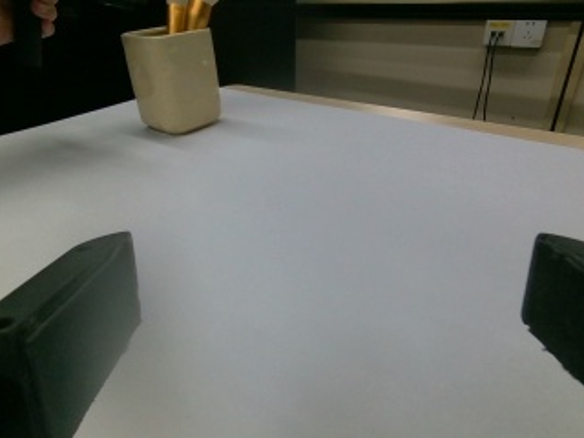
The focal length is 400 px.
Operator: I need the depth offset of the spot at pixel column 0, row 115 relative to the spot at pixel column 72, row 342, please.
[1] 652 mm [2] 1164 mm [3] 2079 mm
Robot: 1
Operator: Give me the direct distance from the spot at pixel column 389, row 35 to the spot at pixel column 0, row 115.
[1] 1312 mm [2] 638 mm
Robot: 1
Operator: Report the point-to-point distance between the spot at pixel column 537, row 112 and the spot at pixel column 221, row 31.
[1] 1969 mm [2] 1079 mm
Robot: 2
